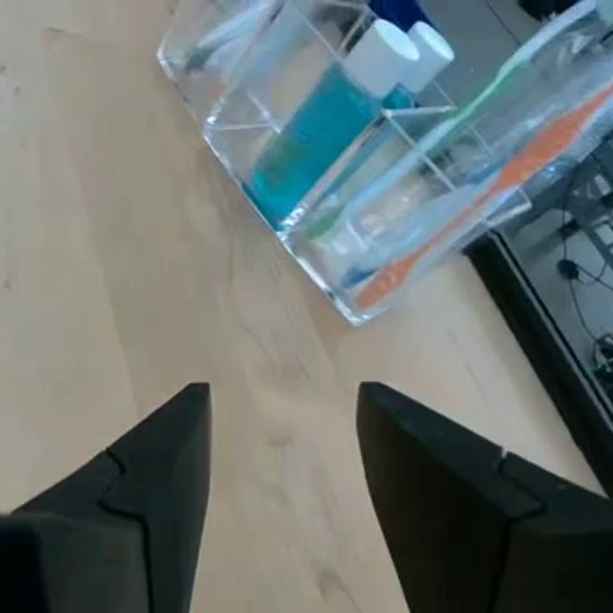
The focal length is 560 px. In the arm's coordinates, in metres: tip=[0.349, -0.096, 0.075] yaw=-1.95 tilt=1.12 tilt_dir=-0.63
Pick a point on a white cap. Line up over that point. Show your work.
White cap: pixel (377, 62)
Going straight down, the gripper lands at: (141, 526)
Gap right in the picture ~ 0.043 m
Gap up in the picture ~ 0.155 m
Picture right, in the arm's axes = (cos(yaw), sin(yaw)) = (cos(-1.95), sin(-1.95)) = (-0.370, -0.929)
Picture up, in the arm's axes = (-sin(yaw), cos(yaw)) = (0.929, -0.370)
Move = gap right * picture right + gap up * picture up = 0.043 * (-0.370, -0.929) + 0.155 * (0.929, -0.370) = (0.128, -0.097) m
Target = tip + move = (0.349, -0.096) + (0.128, -0.097) = (0.477, -0.193) m
Distance to move = sqrt(0.128**2 + (-0.097)**2) = 0.161 m
Lined up to begin with (within 0.02 m)? 0.161 >= 0.02, so no
